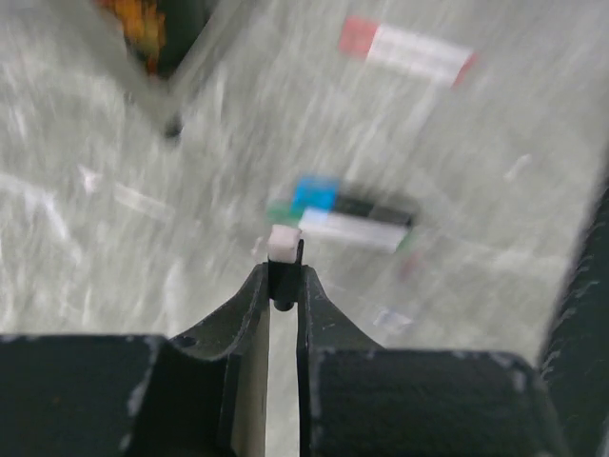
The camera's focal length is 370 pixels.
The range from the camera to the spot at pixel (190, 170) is 0.33 m.
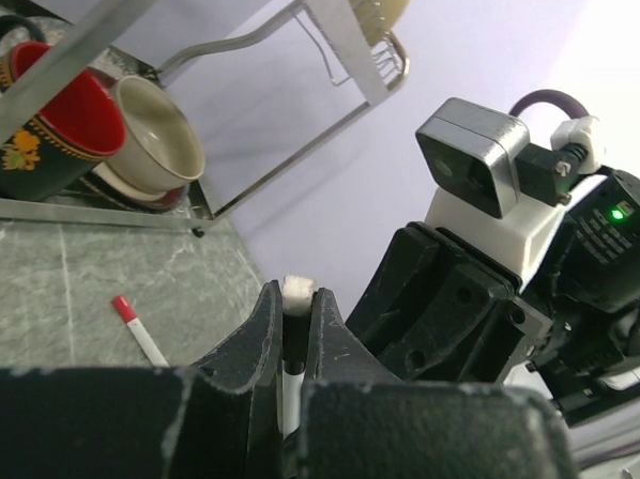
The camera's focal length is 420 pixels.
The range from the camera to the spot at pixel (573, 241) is 0.21 m.
